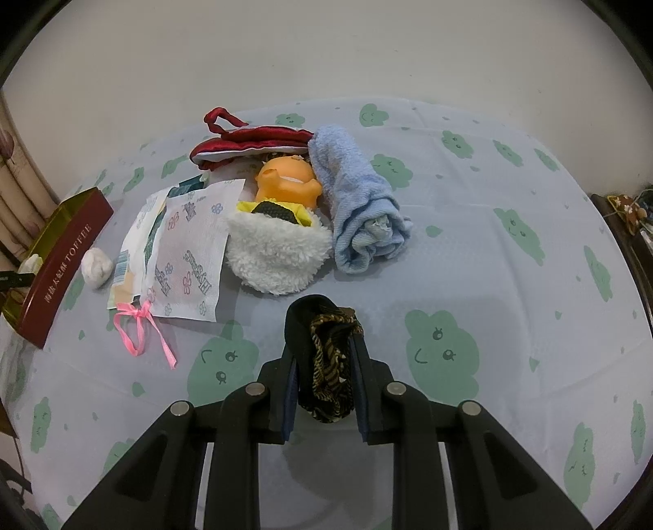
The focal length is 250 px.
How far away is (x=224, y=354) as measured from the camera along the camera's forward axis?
0.460 ft

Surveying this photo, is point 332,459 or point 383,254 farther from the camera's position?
point 383,254

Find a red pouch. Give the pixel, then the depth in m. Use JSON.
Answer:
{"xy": [249, 145], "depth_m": 0.170}

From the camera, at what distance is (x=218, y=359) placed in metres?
0.139

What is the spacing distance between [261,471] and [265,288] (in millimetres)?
107

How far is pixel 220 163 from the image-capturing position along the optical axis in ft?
0.671

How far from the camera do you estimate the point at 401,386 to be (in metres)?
0.077

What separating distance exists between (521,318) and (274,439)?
0.546 ft

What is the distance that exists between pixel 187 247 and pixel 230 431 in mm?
118

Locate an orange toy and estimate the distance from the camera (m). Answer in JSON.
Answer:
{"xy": [286, 184], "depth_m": 0.156}

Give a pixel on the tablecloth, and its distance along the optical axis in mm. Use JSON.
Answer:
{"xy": [490, 253], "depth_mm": 164}

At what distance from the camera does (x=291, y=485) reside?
9.5cm

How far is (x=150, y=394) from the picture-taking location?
12.5cm

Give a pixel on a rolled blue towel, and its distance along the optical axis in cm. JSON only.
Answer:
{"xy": [359, 204], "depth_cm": 12.6}

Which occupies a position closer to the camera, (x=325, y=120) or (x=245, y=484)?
(x=245, y=484)

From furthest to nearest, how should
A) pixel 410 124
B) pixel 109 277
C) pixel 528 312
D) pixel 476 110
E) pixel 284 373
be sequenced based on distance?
pixel 476 110
pixel 410 124
pixel 109 277
pixel 528 312
pixel 284 373

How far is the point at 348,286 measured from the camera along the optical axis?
0.160 meters

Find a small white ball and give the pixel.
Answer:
(97, 267)

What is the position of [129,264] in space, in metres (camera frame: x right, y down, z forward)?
(-0.169, -0.011, 0.169)

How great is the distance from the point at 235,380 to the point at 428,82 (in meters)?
0.478

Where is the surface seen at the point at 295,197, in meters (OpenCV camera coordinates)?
(-0.020, -0.051, 0.158)

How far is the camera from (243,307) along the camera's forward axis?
0.518ft
